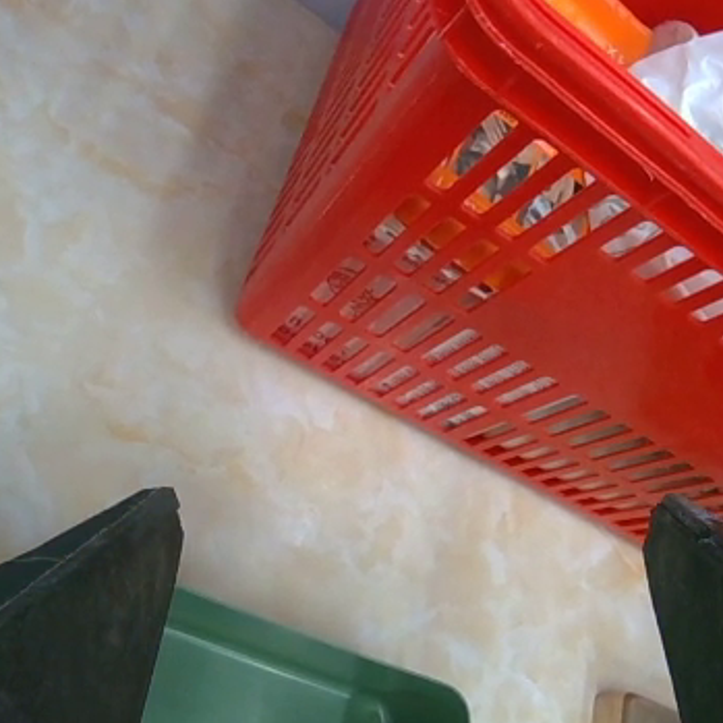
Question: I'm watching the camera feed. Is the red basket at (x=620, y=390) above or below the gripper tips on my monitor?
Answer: Above.

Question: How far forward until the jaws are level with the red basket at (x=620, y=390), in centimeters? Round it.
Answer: 15 centimeters.

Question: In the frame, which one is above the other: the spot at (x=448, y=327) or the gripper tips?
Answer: The spot at (x=448, y=327).

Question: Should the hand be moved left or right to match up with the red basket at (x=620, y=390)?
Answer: Right.

